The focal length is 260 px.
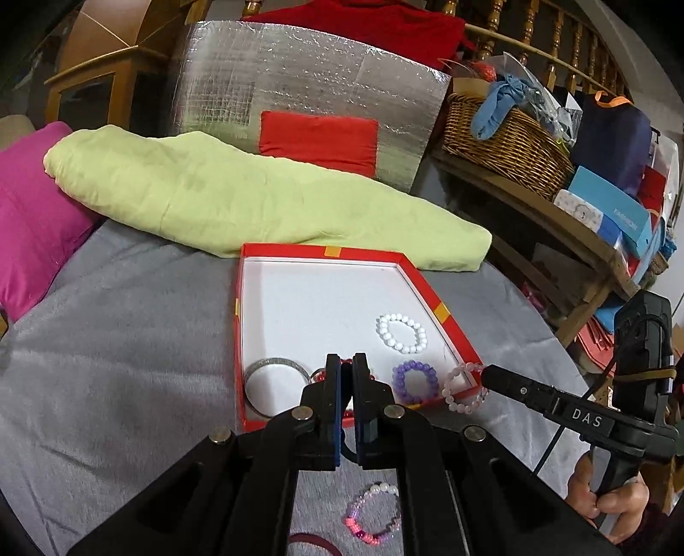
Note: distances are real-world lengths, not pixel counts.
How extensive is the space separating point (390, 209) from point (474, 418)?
39.8 cm

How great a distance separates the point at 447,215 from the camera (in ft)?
1.73

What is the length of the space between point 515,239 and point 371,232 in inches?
29.48

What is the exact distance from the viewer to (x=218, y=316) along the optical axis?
0.913 ft

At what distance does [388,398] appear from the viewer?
0.288 ft

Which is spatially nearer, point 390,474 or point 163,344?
point 390,474

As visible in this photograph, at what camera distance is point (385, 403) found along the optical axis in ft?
0.28

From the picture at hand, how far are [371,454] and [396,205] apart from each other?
0.50m

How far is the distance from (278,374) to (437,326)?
231 mm

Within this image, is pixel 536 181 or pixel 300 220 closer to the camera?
pixel 300 220

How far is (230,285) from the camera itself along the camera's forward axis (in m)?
0.33

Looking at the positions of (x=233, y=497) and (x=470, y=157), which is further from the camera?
(x=470, y=157)

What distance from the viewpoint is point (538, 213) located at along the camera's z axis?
1.686 ft

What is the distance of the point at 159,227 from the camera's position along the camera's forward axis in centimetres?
30.2

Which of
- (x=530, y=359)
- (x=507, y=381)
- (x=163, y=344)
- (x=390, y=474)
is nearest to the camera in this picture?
(x=507, y=381)

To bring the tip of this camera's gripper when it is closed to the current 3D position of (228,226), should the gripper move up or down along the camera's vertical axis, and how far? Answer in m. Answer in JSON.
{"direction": "up", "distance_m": 0.131}

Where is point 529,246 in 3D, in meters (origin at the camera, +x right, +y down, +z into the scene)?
(0.707, -0.178, 0.791)

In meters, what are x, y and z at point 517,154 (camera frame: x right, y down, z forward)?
(0.505, -0.398, 0.547)

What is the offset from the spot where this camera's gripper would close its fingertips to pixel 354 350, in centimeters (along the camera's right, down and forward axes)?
(1.5, 2.7, 15.3)

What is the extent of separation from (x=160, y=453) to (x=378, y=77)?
3.593 feet

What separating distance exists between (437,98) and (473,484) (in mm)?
1084

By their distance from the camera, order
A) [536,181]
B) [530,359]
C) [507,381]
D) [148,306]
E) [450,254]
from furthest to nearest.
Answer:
1. [536,181]
2. [450,254]
3. [530,359]
4. [148,306]
5. [507,381]

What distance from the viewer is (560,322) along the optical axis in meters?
0.65

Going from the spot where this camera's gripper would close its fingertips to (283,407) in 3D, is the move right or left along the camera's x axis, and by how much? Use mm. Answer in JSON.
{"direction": "left", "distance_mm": 50}

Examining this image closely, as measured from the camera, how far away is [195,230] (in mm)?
324

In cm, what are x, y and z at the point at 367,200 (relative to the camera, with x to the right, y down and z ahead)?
(5.1, -18.1, 48.9)

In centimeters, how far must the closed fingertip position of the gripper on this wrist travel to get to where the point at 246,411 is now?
12.1
